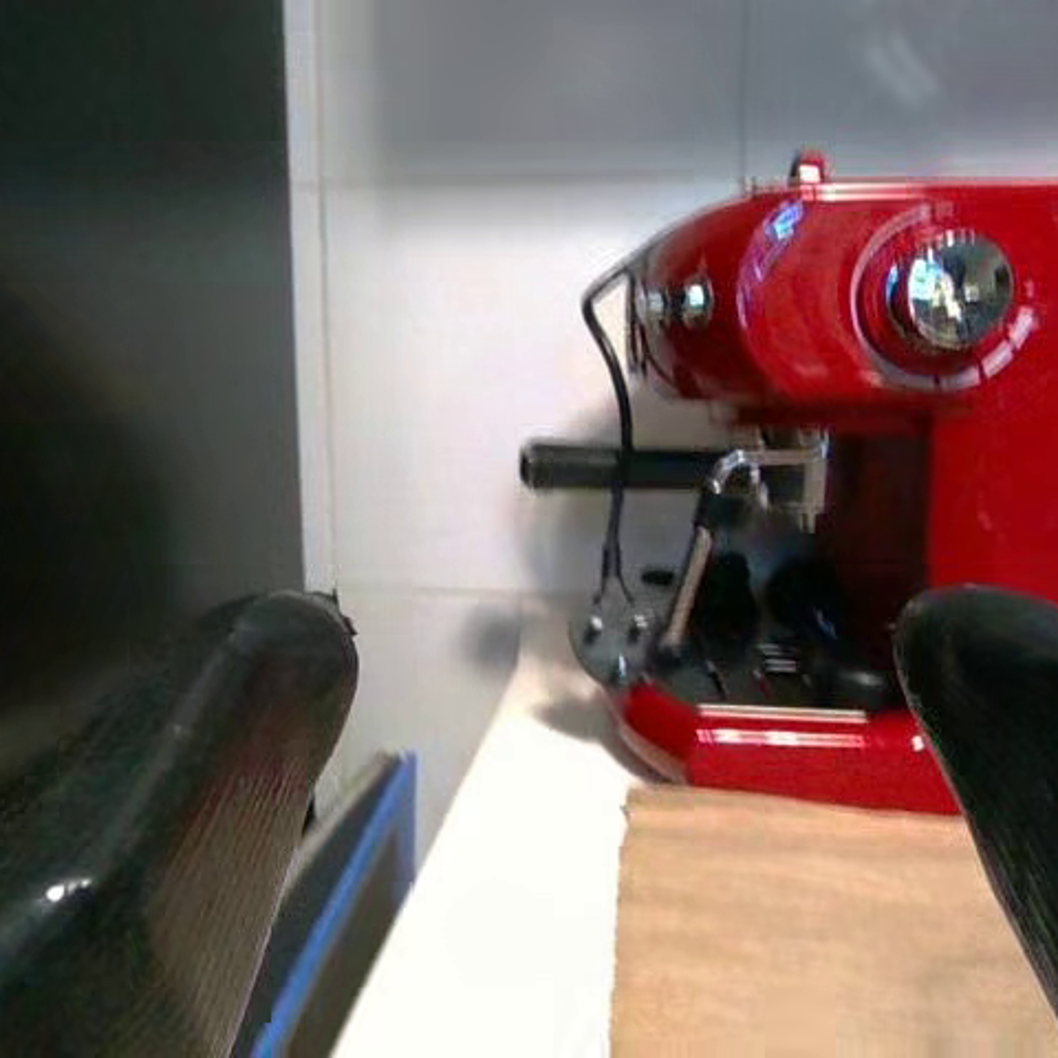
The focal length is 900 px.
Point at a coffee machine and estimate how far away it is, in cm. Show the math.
Location: (962, 373)
Edge pixels: (822, 801), (907, 181)
Size in pixels = √((907 - 822)² + (801 - 181)²) = 626 px
Real size ≈ 27.1 cm
Distance = focal length × real size / size in pixels = 900 × 27.1 / 626 = 39.0 cm
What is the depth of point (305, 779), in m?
0.088
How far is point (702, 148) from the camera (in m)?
0.581
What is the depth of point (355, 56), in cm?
58.8
